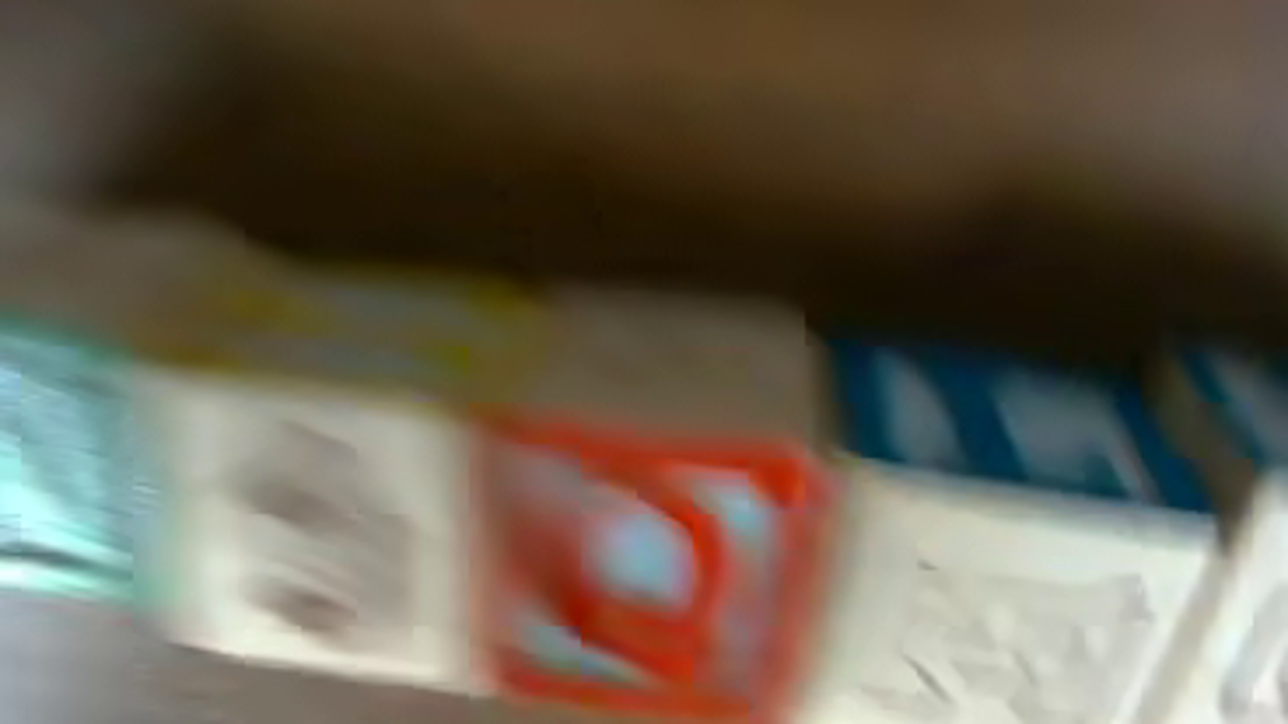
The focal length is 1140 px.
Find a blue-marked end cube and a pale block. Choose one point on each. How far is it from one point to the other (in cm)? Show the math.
Blue-marked end cube: at (957, 414), depth ≈ 10.6 cm
Pale block: at (313, 561), depth ≈ 10.8 cm
Gap across the image ≈ 6.2 cm
Depth gap = 10.8 - 10.6 = 0.2 cm
Straight-line distance = sqrt(gap across the image^2 + depth gap^2) = sqrt(6.2^2 + 0.2^2) = 6.2 cm
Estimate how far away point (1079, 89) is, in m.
0.105
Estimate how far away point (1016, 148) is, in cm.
10.9
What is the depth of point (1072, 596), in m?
0.097
